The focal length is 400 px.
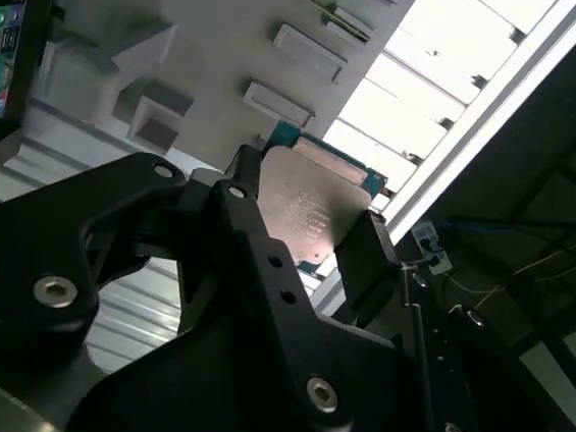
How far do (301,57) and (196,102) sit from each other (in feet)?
0.30

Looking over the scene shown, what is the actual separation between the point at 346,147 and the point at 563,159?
46.81 inches

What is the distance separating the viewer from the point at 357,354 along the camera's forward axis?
83mm

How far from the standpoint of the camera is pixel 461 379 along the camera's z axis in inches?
3.21

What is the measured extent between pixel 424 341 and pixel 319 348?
0.03m

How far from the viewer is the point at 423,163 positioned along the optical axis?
0.36m

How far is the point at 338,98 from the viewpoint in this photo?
0.33 meters

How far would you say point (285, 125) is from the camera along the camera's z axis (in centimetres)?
13.6

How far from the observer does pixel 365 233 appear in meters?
0.14

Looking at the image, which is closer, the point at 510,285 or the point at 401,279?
the point at 401,279

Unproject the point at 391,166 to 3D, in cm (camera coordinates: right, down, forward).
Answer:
(9.4, -4.5, 36.6)

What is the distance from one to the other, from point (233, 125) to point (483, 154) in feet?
3.62

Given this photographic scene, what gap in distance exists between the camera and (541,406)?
88 millimetres

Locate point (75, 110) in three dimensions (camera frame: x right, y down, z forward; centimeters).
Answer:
(-10.2, -5.1, 19.1)

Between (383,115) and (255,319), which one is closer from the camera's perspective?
(255,319)

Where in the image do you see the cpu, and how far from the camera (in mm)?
[313, 203], 147 mm

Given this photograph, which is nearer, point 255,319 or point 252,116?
point 255,319

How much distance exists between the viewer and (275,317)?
70 mm
